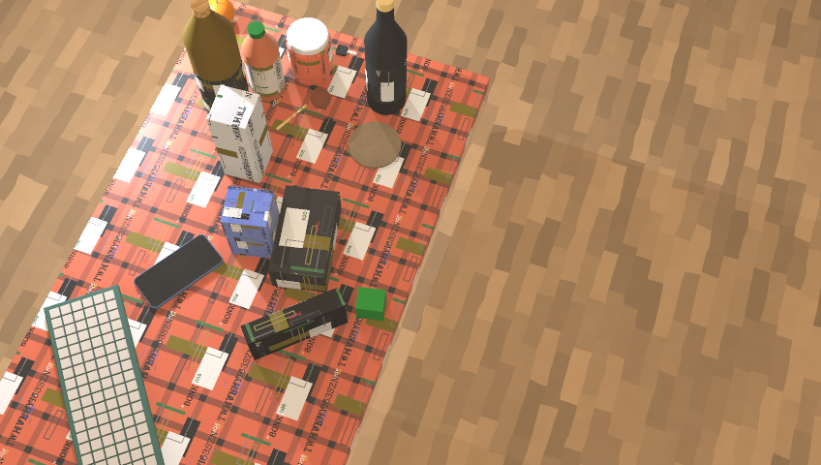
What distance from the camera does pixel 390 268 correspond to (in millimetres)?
1685

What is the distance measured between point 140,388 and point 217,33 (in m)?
0.61

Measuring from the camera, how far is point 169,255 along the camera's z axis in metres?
1.68

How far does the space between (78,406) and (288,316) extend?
1.231 feet

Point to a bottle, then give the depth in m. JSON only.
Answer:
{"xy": [385, 61], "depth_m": 1.661}

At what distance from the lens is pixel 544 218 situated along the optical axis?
258.9cm

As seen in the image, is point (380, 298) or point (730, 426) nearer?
point (380, 298)

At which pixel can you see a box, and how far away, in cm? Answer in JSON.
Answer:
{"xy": [240, 133], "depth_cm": 159.6}

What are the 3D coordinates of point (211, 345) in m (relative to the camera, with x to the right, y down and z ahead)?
(-0.341, 0.193, 1.620)

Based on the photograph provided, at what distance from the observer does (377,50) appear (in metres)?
1.65

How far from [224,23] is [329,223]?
38.1cm

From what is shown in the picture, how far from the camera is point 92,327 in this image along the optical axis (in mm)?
1615

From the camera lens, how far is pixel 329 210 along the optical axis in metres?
1.65

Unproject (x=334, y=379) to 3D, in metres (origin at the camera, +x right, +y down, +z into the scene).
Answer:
(-0.129, 0.248, 1.598)

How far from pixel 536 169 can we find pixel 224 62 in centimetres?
123.7

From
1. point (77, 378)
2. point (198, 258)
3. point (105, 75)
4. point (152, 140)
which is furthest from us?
point (105, 75)

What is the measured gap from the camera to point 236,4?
6.321ft

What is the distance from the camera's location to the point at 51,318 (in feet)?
5.31

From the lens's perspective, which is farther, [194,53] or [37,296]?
[37,296]
